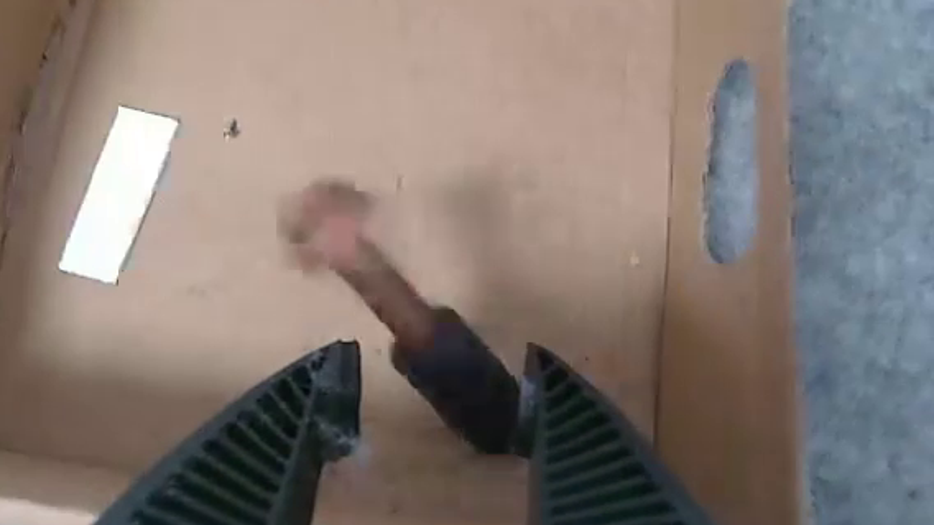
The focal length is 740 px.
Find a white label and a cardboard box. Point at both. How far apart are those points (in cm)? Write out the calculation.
White label: pixel (120, 193), depth ≈ 20.9 cm
Cardboard box: pixel (729, 344), depth ≈ 15.0 cm
Difference across the image ≈ 15.1 cm
Depth difference = 20.9 − 15.0 = 5.9 cm
Straight-line distance = √(difference across the image² + depth difference²) = √(15.1² + 5.9²) = 16.2 cm
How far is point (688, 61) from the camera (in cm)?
19.9
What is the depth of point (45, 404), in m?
0.194
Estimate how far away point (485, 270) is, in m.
0.200
